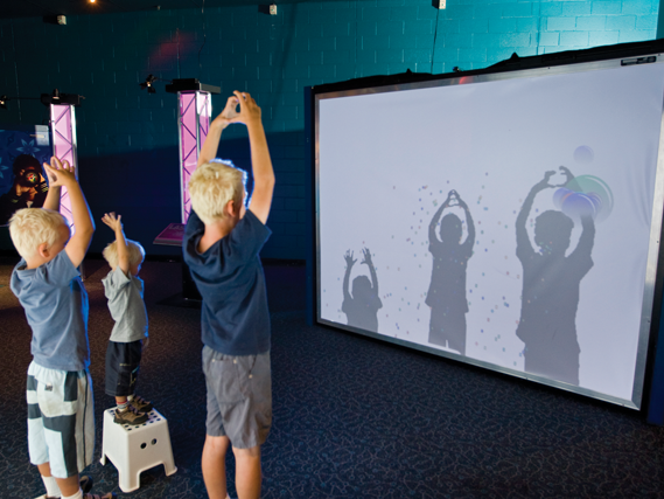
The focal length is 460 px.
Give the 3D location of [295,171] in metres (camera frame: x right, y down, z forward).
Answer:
(-0.50, -1.09, 6.38)

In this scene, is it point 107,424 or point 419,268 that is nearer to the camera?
point 107,424

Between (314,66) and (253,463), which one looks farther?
(314,66)

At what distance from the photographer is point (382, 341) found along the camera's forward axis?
3.56 m

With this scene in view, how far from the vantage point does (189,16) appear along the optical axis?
634 centimetres

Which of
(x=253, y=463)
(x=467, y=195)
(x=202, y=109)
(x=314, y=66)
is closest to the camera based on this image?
(x=253, y=463)

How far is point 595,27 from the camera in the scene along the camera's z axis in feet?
17.7

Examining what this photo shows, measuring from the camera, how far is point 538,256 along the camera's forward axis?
2716mm

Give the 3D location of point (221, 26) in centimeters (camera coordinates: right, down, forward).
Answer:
(-152, -305, 626)

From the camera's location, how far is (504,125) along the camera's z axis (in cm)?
279

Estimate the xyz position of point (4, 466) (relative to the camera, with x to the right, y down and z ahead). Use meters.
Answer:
(-1.49, 0.99, 2.09)

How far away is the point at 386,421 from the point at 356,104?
89.0 inches

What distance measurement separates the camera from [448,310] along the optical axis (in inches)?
123

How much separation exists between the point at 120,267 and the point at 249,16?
17.3 ft

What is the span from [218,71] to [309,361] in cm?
476

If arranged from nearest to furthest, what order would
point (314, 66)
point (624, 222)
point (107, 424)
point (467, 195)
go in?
1. point (107, 424)
2. point (624, 222)
3. point (467, 195)
4. point (314, 66)

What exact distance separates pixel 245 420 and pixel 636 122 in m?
2.38

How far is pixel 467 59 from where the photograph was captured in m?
5.74

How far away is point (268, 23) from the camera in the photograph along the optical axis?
615cm

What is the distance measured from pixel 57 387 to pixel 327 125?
2693 mm

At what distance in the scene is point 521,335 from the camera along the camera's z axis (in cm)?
284

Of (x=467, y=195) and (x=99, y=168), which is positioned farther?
(x=99, y=168)

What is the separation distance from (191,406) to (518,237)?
7.19 feet
